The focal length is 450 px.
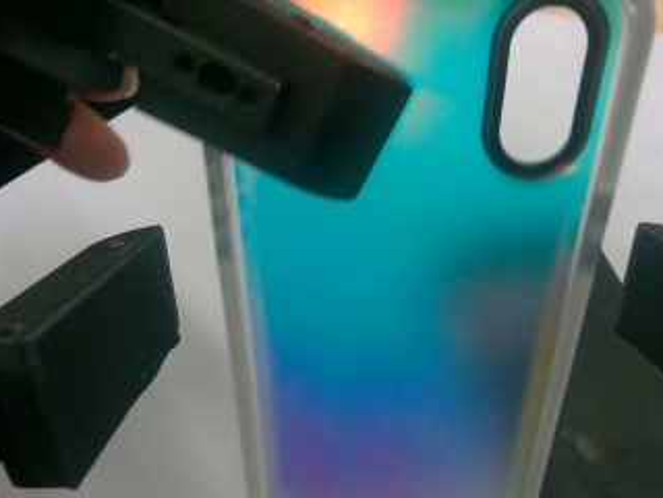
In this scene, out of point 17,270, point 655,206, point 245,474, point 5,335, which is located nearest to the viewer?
point 5,335

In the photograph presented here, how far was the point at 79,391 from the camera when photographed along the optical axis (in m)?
0.064

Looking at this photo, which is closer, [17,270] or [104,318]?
[104,318]

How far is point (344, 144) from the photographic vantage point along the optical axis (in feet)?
0.243

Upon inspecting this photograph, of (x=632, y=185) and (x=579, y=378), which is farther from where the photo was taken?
(x=632, y=185)

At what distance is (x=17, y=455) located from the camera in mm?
61

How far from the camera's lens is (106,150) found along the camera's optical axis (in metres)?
0.146

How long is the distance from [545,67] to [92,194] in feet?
1.191

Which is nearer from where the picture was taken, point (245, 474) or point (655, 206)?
point (245, 474)

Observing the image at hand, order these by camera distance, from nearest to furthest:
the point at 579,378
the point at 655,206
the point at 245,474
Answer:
1. the point at 579,378
2. the point at 245,474
3. the point at 655,206

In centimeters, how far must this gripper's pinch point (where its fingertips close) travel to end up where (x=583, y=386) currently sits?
11.9

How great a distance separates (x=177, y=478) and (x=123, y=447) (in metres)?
0.036

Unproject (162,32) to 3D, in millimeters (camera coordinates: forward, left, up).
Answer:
(69, 25, 32)

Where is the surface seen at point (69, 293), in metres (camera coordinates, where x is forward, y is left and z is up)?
(0.065, 0.036, -0.006)

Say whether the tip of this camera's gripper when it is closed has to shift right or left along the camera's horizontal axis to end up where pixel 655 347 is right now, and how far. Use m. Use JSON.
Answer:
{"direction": "right", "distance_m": 0.042}

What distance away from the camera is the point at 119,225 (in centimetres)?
33.2

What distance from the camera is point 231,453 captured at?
209mm

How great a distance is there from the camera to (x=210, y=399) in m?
0.229

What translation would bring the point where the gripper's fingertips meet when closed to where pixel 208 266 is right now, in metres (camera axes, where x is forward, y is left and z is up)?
(0.174, 0.093, -0.004)

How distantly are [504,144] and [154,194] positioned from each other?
25.3 cm

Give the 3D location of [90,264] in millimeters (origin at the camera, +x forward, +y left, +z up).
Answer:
(72, 37, -2)

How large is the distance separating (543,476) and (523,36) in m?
0.339

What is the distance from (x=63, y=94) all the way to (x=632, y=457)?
21.7cm

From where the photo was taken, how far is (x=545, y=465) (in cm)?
16.2

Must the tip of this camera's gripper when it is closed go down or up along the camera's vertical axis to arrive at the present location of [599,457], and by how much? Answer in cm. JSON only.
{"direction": "down", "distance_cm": 7.1}

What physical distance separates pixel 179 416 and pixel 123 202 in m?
0.187

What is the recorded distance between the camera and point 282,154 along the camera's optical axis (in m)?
0.074
